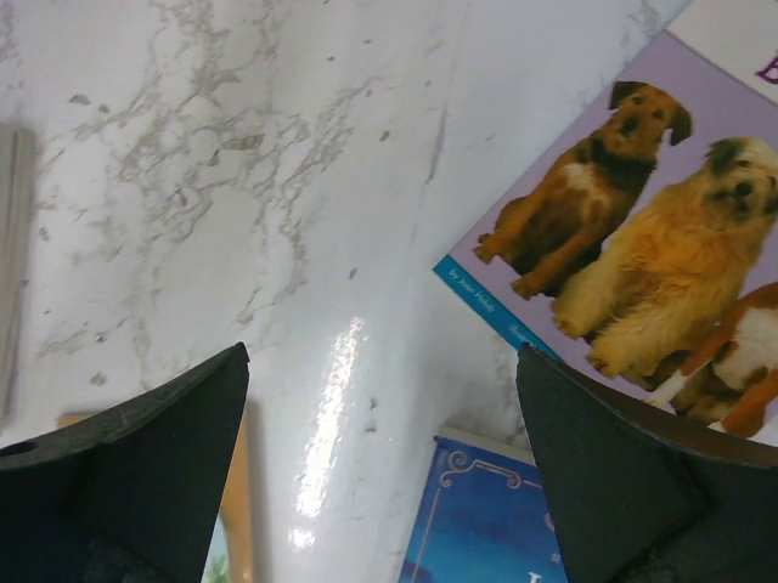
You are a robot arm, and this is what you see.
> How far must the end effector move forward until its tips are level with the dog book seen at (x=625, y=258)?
7.6 cm
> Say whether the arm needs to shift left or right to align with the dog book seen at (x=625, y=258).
Right
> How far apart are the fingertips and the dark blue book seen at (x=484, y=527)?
11.0 cm
